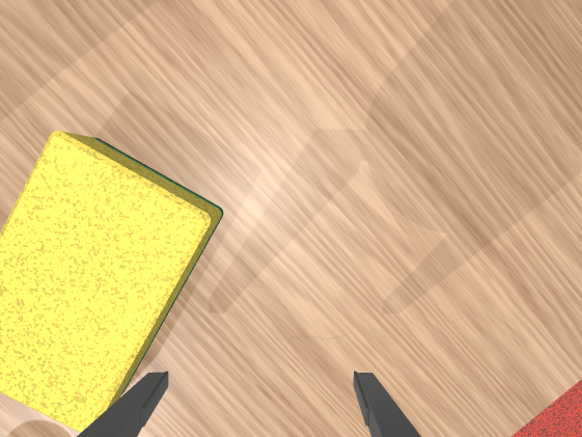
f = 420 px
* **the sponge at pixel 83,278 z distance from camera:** 15.1 cm
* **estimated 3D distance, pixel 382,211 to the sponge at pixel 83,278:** 11.9 cm
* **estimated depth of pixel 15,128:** 17.6 cm
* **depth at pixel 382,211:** 18.0 cm
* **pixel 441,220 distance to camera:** 18.0 cm
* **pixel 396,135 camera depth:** 17.7 cm
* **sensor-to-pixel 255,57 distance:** 17.3 cm
